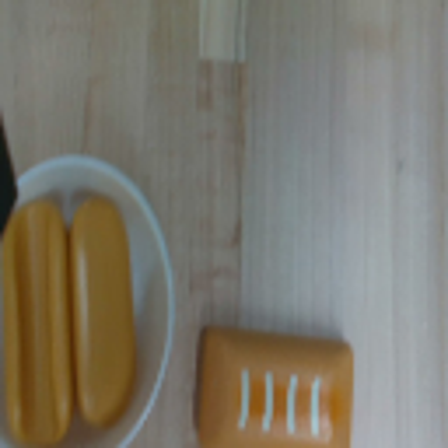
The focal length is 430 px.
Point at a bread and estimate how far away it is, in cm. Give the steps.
Pixel: (278, 390)
Edges: (197, 386), (351, 386)
Span in the image = 351 − 197 = 154 px
True span ≈ 9.5 cm
Depth = focal length × true span ÷ span in the image = 430 × 9.5 ÷ 154 = 26.5 cm
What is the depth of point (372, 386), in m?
0.276
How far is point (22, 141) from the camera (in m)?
0.290
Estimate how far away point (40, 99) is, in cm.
29.3
